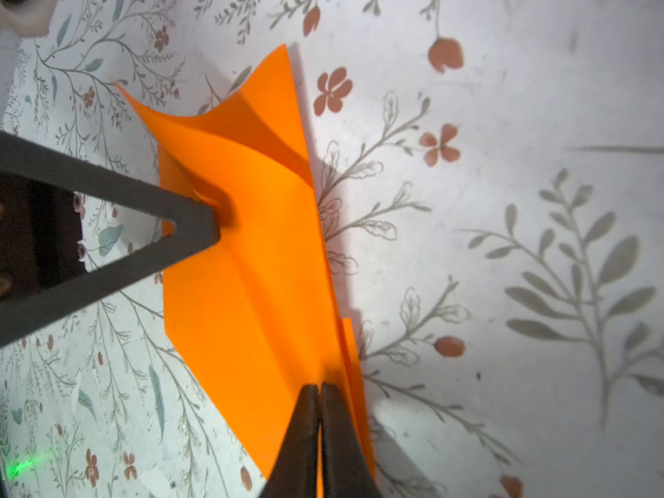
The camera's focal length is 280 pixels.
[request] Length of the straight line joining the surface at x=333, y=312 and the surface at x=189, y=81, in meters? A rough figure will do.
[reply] 0.14m.
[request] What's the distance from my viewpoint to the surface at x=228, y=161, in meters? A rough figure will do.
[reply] 0.12m.
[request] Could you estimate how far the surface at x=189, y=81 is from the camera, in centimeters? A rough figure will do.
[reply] 14cm.
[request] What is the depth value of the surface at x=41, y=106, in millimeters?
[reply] 241mm.
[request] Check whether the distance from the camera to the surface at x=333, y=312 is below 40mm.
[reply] No.
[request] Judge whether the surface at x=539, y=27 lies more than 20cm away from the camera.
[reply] No.
